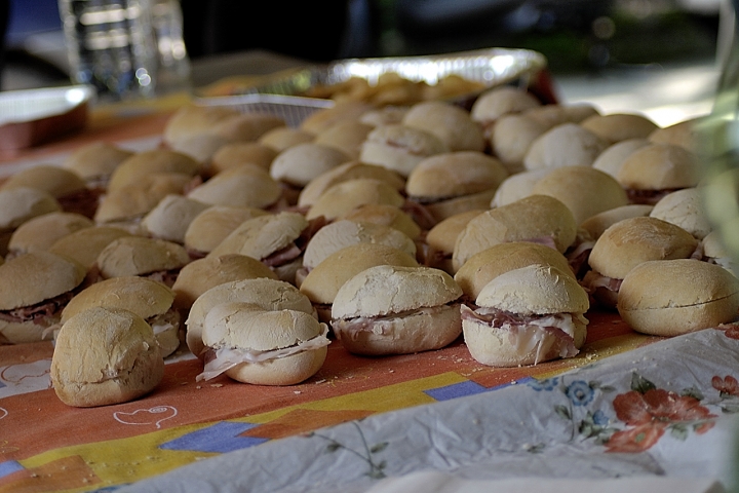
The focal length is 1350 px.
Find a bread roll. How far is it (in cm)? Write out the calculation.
Position in the image: (105, 358)
Edge pixels: (50, 372), (158, 346)
Apparent size = sqrt((158 - 50)**2 + (372 - 346)**2) = 111 px
True size ~ 6.2 cm
Depth = focal length * true size / apparent size = 1350 * 6.2 / 111 = 75.4 cm
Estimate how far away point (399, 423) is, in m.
0.67
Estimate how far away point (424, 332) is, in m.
0.79
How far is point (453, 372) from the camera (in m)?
0.75
